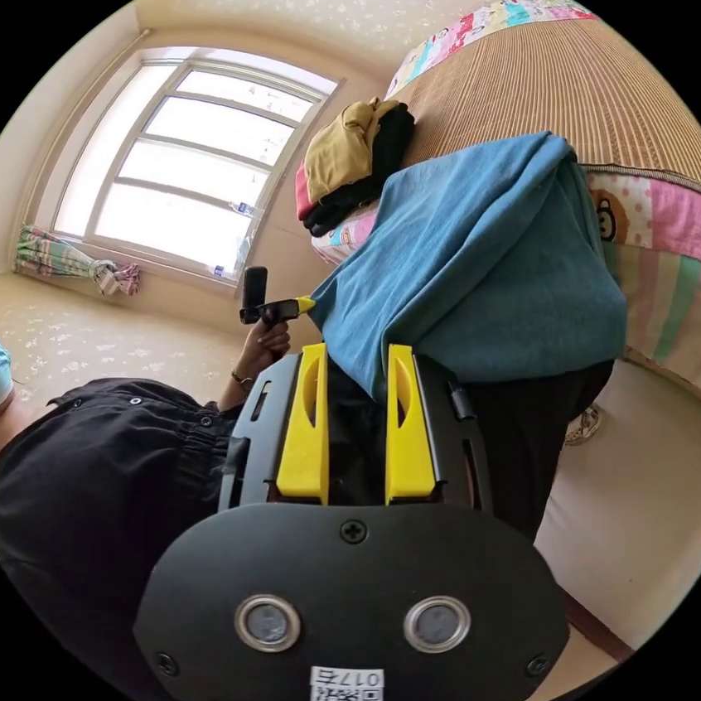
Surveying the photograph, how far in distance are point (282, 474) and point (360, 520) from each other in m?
0.028

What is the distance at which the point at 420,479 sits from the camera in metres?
0.060

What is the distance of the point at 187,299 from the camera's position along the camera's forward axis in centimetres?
134.4

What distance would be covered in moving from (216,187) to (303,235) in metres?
0.790

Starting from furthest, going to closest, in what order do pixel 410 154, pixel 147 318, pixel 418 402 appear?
pixel 147 318 > pixel 410 154 > pixel 418 402

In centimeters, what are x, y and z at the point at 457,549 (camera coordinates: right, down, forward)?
(2.5, 4.5, 3.8)

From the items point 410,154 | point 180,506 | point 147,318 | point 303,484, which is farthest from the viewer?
point 147,318

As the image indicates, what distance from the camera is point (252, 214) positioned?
1.392m

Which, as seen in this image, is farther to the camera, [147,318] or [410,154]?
[147,318]

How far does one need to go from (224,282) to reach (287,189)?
78.0 cm

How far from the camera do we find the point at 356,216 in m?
0.678

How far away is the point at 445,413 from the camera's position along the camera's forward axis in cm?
7.9

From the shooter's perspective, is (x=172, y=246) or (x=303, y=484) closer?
(x=303, y=484)

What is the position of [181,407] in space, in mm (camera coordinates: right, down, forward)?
(-229, 76, 261)

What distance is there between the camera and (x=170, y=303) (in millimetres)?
1295

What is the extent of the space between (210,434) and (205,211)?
1.788 meters

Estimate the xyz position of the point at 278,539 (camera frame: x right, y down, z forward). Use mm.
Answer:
(-17, 43, 41)

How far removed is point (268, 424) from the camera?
7.6 cm

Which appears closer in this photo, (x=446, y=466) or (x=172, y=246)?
(x=446, y=466)

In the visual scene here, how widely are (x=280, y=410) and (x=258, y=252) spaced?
64.62 inches

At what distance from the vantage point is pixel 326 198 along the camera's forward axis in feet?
2.001

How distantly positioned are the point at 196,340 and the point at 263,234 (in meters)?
0.828

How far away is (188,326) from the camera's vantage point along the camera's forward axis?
52.29 inches
